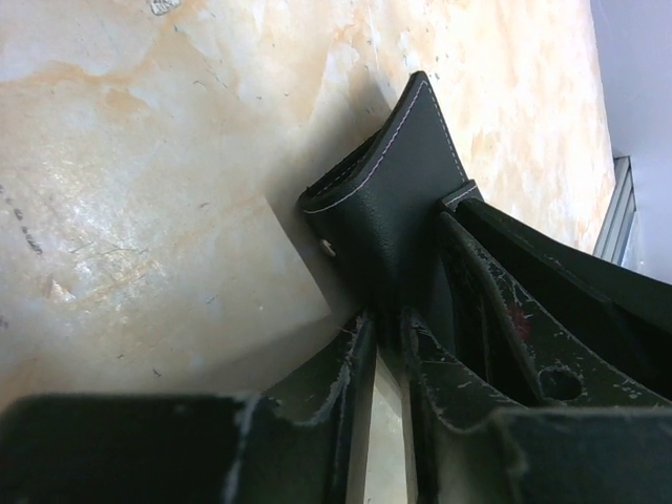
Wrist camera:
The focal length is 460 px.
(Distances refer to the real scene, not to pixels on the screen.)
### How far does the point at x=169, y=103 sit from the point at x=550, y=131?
Roughly 284 millimetres

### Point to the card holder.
x=391, y=189

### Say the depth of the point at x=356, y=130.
Roughly 153 millimetres

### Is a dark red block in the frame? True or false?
False

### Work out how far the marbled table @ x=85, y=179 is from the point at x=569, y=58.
Roughly 378 millimetres

